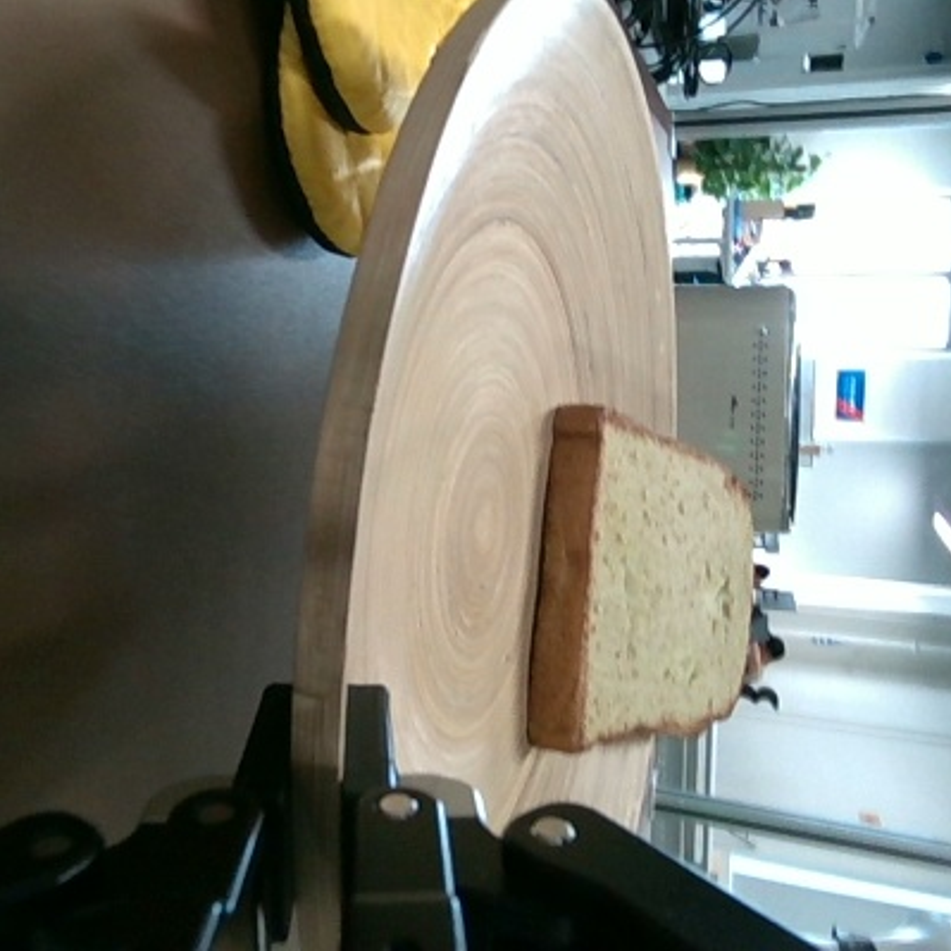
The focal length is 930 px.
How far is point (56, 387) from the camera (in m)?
0.195
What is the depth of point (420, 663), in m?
0.221
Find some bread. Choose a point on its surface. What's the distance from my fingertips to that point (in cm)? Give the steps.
Where the fingertips would meet: pixel (328, 738), depth ≈ 16.4 cm
Bread: pixel (642, 623), depth ≈ 31.6 cm
Forward = object depth - fingertip depth = 31.6 - 16.4 = 15.2 cm
Right of the fingertips ≈ 9.8 cm
Down from the fingertips ≈ 1.8 cm
Total distance = √(forward² + right² + down²) = √(15.2² + 9.8² + 1.8²) = 18.2 cm
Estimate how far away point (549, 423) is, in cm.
29.3
